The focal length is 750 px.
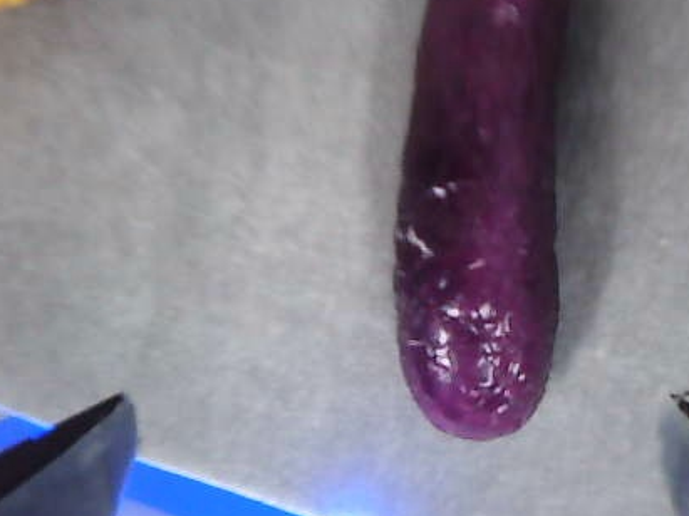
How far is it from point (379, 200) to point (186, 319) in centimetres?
7.5

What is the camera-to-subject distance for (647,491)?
20.0cm

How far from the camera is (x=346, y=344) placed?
22.6 centimetres

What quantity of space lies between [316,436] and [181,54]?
12.2 cm

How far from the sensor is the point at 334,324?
0.226 metres

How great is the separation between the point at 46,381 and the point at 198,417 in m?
0.058

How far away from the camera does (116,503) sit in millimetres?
113

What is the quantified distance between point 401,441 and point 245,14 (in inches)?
5.22

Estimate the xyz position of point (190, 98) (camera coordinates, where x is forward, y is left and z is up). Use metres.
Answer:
(0.231, 0.046, 0.048)

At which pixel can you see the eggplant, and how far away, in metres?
(485, 186), 0.165 metres

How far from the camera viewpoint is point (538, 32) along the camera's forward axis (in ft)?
0.536

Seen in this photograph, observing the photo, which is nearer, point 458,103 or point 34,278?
point 458,103

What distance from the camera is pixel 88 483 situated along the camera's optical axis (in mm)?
110

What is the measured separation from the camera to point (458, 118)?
0.165 metres

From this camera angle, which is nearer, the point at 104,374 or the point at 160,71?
the point at 160,71

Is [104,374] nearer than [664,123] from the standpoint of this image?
No

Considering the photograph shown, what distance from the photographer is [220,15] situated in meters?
0.223

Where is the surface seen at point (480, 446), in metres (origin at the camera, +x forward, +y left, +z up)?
(0.216, -0.039, -0.055)
